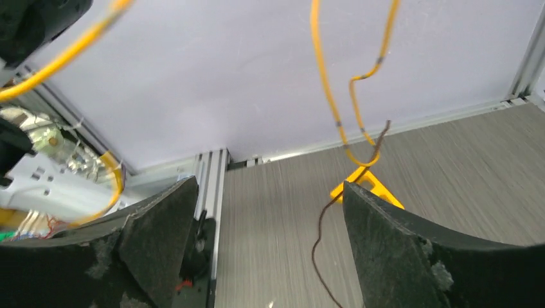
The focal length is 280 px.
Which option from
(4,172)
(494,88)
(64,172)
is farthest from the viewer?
(494,88)

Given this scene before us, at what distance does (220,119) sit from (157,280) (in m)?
0.596

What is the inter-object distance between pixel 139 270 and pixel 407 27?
24.24 inches

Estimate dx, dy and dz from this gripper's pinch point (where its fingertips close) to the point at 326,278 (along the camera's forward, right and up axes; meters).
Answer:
(0.307, 0.089, -0.188)

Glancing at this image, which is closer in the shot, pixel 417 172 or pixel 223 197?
pixel 417 172

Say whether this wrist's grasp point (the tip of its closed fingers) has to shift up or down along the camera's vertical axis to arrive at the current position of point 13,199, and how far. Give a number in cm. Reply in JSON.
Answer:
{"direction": "down", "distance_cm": 3.5}

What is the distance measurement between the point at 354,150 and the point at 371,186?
0.107 m

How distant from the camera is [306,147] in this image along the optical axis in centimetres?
73.3

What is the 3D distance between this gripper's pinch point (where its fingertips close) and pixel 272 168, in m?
0.510

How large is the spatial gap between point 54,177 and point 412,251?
0.414 m

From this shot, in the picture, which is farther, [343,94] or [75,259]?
[343,94]

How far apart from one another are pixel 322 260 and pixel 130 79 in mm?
533

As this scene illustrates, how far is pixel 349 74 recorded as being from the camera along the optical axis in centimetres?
60.6

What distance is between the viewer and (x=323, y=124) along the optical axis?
27.62 inches

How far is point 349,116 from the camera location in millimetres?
687

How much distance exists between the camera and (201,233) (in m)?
0.572

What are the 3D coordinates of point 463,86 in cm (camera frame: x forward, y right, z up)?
(64.1, 44.2, 16.0)

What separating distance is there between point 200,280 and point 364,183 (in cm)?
36.2

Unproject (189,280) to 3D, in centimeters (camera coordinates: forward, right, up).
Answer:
(49.7, -15.3, -22.7)

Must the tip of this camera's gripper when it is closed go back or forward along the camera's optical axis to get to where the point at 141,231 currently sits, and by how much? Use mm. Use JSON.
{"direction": "back", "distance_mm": 59}

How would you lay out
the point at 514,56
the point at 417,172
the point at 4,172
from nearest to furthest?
the point at 4,172
the point at 417,172
the point at 514,56

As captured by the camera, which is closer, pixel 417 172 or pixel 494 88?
pixel 417 172

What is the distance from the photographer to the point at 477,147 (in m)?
0.551

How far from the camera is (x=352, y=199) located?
0.133 metres

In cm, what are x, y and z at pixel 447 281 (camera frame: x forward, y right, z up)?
(6.2, 3.9, -2.9)

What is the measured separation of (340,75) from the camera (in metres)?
0.608

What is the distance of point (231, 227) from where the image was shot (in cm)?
57.6
